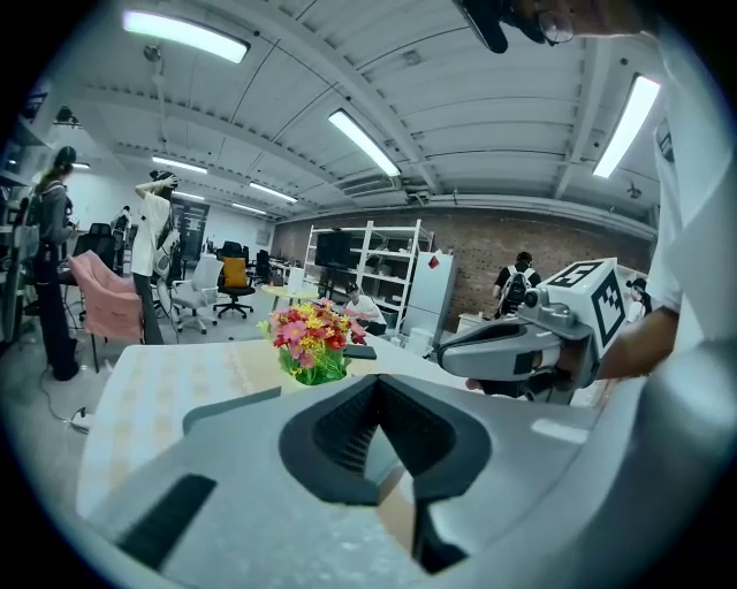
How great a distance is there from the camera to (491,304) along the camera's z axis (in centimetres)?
250.4

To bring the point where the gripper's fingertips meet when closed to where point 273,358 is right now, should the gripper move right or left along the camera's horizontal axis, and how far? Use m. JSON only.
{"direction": "left", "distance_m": 0.271}

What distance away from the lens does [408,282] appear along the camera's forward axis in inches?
104.92

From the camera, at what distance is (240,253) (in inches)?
102.02

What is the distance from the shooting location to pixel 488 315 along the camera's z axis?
2520 millimetres

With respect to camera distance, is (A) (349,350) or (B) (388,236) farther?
(B) (388,236)

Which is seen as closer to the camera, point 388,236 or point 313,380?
point 313,380

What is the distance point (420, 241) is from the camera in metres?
3.202

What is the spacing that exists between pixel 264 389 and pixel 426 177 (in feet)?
10.343

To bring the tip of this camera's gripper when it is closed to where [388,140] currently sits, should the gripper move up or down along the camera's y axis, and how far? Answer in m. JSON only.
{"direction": "up", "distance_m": 2.175}

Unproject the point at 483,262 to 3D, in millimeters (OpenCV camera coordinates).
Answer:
(1815, -471, 2599)

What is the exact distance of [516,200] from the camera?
6.441ft

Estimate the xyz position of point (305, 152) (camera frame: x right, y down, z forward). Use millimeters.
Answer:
(-1217, -2494, 2515)

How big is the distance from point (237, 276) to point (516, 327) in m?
3.277

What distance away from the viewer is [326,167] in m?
2.978

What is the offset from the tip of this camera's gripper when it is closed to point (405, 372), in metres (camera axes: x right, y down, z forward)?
(0.088, 0.190, 0.379)

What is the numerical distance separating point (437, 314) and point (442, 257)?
842 mm

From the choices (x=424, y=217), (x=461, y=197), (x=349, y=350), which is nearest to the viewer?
(x=349, y=350)

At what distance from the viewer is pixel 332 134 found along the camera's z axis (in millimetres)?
2022

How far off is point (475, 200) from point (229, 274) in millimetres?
4074

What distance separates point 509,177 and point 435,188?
4.073 ft

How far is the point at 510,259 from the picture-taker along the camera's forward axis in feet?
7.648

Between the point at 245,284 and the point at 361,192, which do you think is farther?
the point at 361,192

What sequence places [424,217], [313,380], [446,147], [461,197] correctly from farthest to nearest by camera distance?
[424,217] → [461,197] → [446,147] → [313,380]

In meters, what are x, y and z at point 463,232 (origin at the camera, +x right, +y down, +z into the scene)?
(1.585, -1.031, 2.796)

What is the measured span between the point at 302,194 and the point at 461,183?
403.9 cm

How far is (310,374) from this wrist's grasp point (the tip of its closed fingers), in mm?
160
